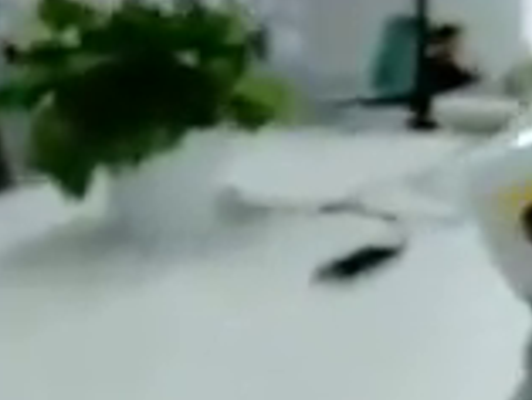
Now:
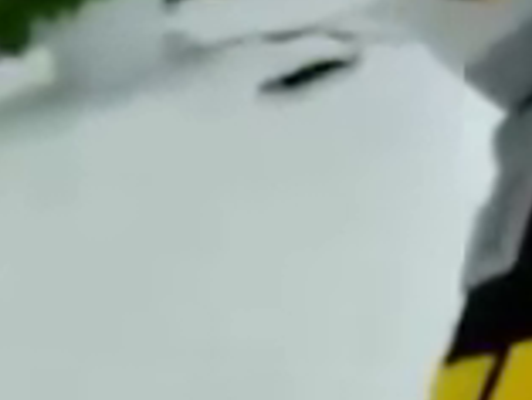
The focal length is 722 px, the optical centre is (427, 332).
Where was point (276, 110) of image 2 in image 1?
[328, 299]
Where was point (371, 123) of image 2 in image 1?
[420, 325]
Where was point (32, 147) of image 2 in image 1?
[92, 301]
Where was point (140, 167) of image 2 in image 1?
[204, 349]
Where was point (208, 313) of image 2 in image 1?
out of view
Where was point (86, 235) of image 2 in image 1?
out of view
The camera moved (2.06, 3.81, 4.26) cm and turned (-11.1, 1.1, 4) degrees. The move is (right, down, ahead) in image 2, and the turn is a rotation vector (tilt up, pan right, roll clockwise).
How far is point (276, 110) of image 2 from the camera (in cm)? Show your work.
Match in image 1: (328, 299)
Lens distortion: too large to triangulate
Estimated depth ≈ 54.3 cm
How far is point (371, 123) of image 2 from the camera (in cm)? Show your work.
Match in image 1: (420, 325)
Lens distortion: too large to triangulate
Estimated depth ≈ 49.6 cm
